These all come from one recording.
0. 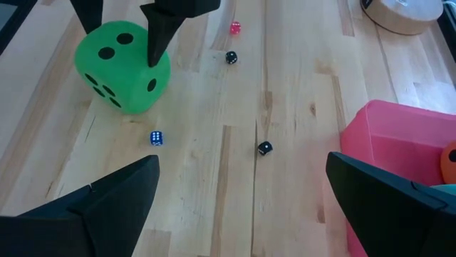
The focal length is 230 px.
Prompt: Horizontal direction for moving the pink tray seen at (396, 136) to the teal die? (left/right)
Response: left

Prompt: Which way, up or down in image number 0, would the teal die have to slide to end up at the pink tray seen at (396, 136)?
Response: down

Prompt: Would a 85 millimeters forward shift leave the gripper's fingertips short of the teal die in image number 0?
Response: yes

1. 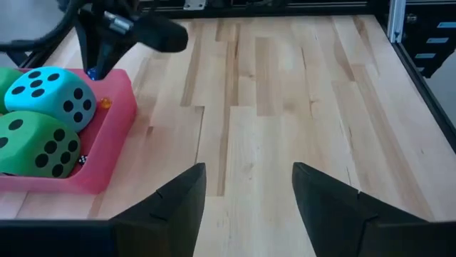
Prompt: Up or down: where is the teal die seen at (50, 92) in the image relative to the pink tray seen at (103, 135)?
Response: up

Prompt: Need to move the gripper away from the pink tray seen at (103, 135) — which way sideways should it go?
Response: right

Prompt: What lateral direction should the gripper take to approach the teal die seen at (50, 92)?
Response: left

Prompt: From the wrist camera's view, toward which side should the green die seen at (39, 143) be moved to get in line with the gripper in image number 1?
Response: right

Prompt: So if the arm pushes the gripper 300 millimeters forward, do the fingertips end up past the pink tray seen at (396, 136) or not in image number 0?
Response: yes

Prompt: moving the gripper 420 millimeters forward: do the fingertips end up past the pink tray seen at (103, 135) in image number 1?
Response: yes

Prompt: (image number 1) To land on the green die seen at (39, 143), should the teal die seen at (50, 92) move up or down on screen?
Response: down

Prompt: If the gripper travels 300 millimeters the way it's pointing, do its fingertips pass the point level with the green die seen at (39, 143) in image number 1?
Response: yes

